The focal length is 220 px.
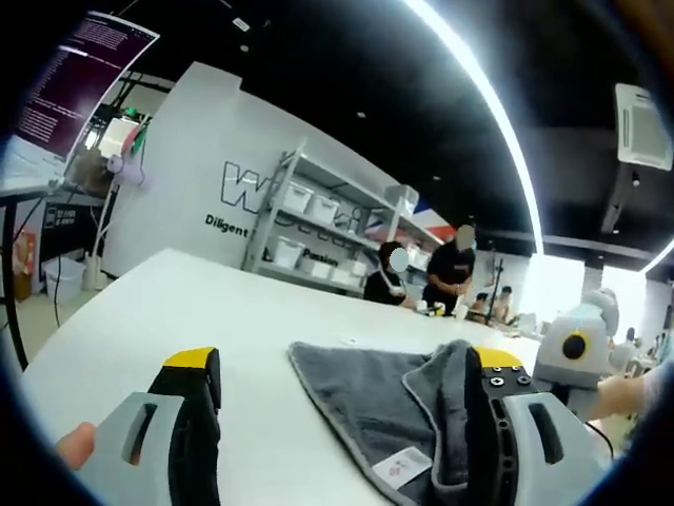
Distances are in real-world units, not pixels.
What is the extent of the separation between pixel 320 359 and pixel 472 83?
250.1 centimetres

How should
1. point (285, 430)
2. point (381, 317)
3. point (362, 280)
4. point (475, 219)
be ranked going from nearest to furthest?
point (285, 430), point (381, 317), point (362, 280), point (475, 219)

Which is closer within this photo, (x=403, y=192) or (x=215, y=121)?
(x=215, y=121)

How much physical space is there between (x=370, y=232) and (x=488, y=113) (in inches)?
96.26

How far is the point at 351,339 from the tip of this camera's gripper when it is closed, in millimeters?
373

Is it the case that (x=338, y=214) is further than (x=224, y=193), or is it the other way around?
(x=338, y=214)

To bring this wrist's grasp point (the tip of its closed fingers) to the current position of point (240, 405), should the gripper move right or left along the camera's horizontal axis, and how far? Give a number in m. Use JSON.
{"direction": "left", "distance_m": 0.089}

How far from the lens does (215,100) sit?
5.841ft

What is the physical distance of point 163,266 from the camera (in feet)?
1.489

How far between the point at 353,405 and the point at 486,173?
3679 mm

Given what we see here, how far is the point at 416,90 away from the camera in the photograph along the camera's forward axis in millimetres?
1781

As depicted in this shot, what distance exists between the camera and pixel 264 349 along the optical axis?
290 mm

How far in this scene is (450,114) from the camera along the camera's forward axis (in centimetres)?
196.6

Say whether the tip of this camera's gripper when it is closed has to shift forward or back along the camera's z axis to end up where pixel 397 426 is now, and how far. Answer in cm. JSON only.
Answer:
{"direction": "forward", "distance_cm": 5.8}

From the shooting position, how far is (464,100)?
1684mm

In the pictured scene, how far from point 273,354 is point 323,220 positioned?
2.088 metres

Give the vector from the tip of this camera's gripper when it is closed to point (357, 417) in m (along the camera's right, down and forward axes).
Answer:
(0.019, 0.122, 0.063)

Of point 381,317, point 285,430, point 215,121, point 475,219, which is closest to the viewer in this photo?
point 285,430

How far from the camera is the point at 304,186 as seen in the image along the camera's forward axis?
272.3 cm

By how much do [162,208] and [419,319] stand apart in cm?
248.3

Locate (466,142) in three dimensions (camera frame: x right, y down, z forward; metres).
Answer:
(1.624, -1.435, 2.324)

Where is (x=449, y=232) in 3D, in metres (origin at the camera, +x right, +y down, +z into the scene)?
(2.698, -0.515, 5.125)

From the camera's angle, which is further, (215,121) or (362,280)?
(362,280)

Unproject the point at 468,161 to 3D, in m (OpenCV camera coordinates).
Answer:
(1.849, -1.330, 2.685)

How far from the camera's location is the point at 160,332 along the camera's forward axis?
0.195 metres

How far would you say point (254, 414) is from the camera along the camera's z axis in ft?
0.485

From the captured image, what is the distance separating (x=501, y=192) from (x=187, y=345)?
4.303 meters
